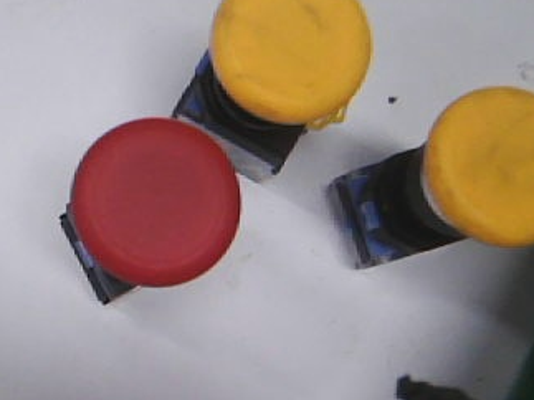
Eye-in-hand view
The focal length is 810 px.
Distance, the red button at <157, 187> to the yellow button at <290, 33>? It's about 48 millimetres.
Can you estimate how wide the red button at <157, 187> actually is? About 37 millimetres across.
Checking: how far is the red button at <157, 187> from my camera right now? Somewhere near 180 millimetres.
